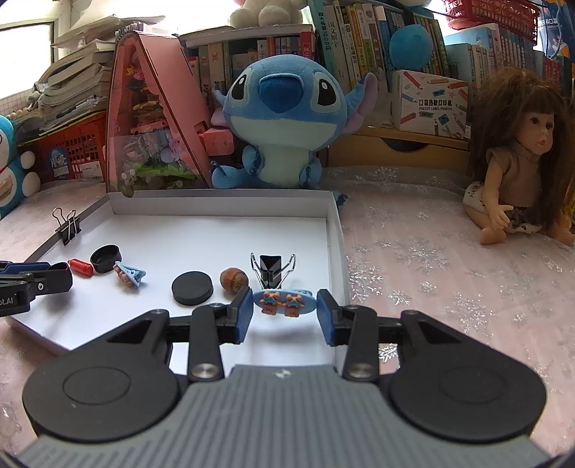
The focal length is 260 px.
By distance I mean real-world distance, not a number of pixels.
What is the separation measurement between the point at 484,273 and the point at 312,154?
0.774ft

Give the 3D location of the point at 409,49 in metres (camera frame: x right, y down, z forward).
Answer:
(0.187, -0.266, 0.300)

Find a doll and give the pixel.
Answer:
(518,158)

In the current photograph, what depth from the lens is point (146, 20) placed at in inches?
13.91

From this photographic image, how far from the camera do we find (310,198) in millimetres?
289

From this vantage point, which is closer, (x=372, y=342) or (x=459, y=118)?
(x=372, y=342)

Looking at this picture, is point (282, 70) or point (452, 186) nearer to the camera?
point (282, 70)

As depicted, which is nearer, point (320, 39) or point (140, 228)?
point (140, 228)

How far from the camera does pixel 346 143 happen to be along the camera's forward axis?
370 mm

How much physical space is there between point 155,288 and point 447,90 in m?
0.456

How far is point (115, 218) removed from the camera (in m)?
0.311

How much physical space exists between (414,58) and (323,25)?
0.492ft

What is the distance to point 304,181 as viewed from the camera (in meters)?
0.298

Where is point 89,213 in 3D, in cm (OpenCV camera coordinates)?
(-24.9, -1.9, 27.8)

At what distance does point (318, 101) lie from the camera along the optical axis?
0.263 metres

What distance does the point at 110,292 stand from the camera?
0.643 ft

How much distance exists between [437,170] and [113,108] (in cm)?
47.4

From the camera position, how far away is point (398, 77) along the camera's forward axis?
331mm
